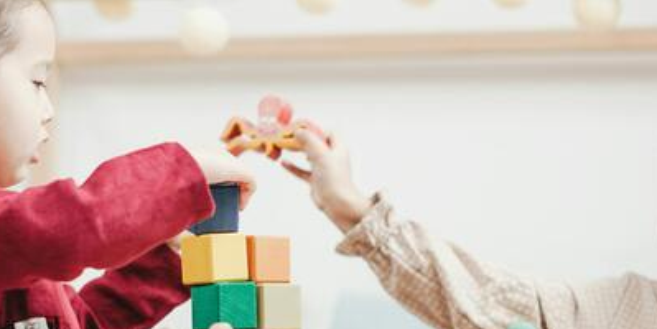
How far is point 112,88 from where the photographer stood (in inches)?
85.2

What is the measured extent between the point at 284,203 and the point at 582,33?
1.62 ft

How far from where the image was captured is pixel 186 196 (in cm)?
90

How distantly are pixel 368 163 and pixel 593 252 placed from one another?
1.13 feet

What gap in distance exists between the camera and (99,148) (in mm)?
2157

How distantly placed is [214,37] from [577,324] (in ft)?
1.93

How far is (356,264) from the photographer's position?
209 centimetres

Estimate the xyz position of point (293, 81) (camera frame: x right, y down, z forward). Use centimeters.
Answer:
(-5, -12, 213)

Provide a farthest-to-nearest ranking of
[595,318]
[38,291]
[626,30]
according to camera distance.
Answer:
1. [626,30]
2. [595,318]
3. [38,291]

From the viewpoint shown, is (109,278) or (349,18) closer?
(109,278)

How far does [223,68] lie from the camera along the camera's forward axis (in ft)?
7.03

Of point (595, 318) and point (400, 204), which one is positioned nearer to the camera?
point (595, 318)

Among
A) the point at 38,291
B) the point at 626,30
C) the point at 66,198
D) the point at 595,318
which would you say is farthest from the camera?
the point at 626,30

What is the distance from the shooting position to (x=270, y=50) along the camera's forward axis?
2.05 meters

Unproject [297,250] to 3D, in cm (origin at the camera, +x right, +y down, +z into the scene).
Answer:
(-5, 13, 213)

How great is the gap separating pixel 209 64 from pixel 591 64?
1.81 feet

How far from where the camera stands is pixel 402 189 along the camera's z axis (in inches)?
82.9

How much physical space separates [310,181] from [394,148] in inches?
30.9

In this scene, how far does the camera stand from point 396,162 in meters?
2.11

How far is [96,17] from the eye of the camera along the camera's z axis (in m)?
2.21

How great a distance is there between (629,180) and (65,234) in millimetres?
1323

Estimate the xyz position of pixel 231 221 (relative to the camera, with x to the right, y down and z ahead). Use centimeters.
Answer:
(-7, 4, 100)

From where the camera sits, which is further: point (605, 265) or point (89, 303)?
point (605, 265)
